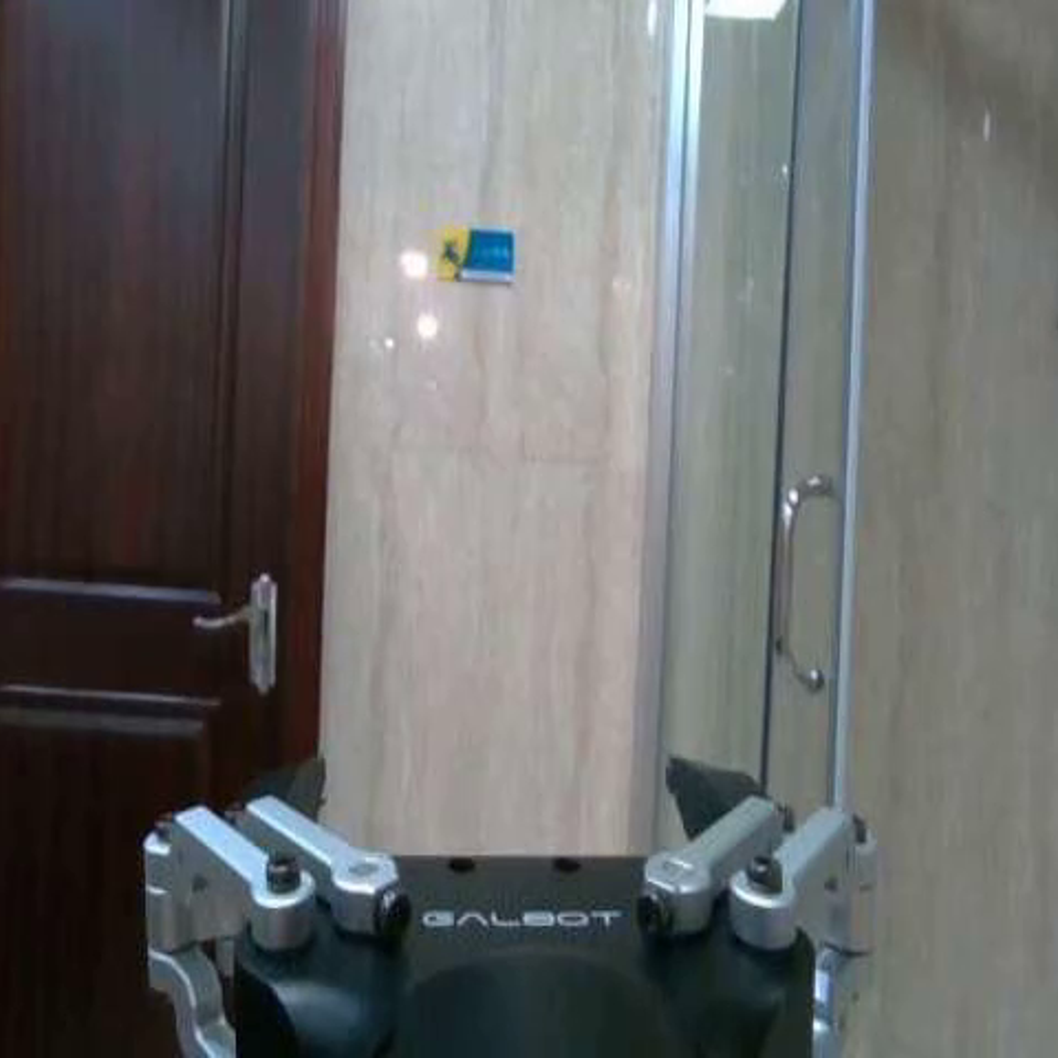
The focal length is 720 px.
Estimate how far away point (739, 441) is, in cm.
110.8
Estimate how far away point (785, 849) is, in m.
0.147
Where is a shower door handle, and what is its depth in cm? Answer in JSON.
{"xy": [818, 486], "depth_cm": 70.4}
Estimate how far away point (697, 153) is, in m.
1.108
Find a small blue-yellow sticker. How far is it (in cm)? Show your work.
Position in the image: (477, 254)
Edges: (440, 253), (514, 257)
Apparent size = √((514 - 440)² + (257 - 253)²) = 74 px
Real size ≈ 11.8 cm
Distance from the camera = focal length · real size / apparent size = 720 · 11.8 / 74 = 114.8 cm
